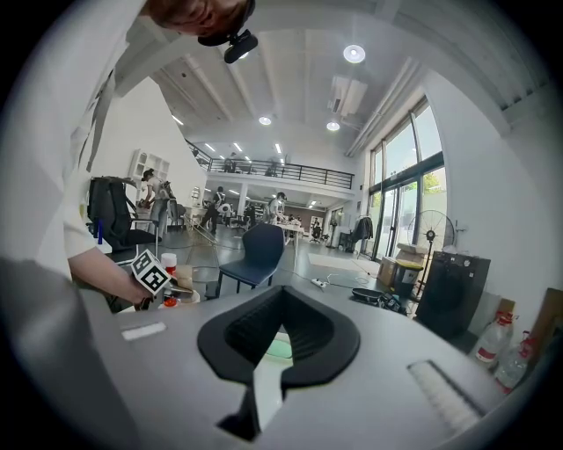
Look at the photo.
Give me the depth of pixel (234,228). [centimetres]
Pixel (234,228) is at a depth of 611 cm.
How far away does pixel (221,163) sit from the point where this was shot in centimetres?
The distance from the camera to pixel (221,163) comes out to 648 cm.
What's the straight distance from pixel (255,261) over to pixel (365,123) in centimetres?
The direct distance between pixel (255,261) and pixel (365,123) works out to 576 cm.
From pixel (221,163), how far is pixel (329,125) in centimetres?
The direct distance between pixel (221,163) and pixel (329,125) works out to 566 cm.
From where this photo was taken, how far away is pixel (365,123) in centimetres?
The picture puts pixel (365,123) at a depth of 380 cm.
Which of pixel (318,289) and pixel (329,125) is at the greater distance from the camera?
Between pixel (318,289) and pixel (329,125), the one lying at greater depth is pixel (329,125).
